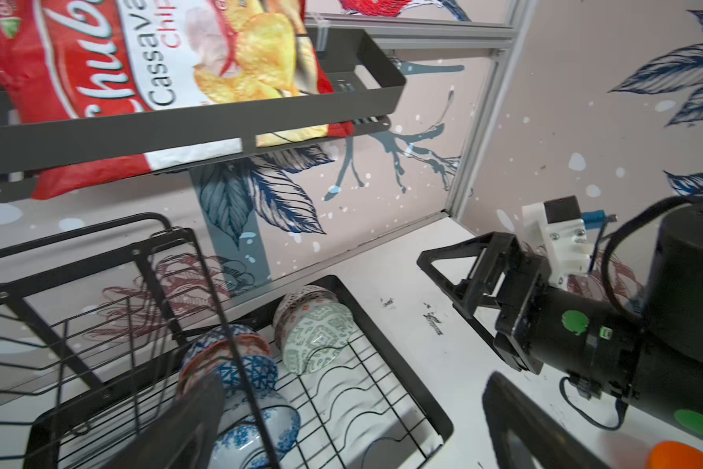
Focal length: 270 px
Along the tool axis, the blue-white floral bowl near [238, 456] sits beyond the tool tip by 108 mm.
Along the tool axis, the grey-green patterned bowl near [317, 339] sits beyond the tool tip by 268 mm.
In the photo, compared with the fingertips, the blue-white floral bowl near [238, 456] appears lower.
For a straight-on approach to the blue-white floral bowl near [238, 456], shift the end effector 129 mm left and 269 mm down.
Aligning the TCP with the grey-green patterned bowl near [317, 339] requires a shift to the left.
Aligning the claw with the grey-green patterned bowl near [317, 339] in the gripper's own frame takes 54 mm left and 267 mm down.
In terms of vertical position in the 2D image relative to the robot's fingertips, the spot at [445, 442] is further down.
